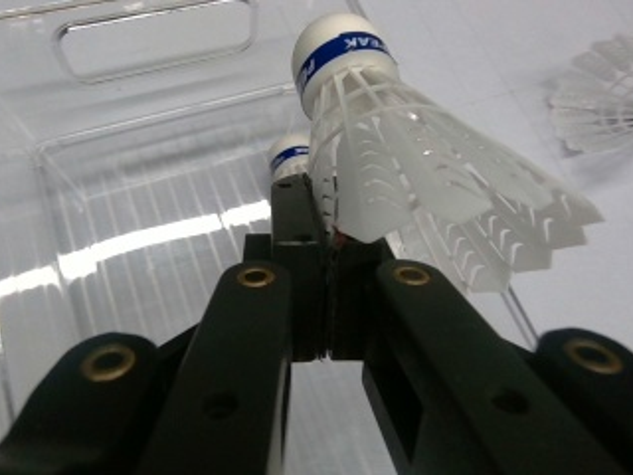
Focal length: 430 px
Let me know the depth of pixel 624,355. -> 6.5 cm
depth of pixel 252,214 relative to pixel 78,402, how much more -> 27.3 cm
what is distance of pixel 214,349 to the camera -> 6.1 cm
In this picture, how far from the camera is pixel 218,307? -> 7.0 cm
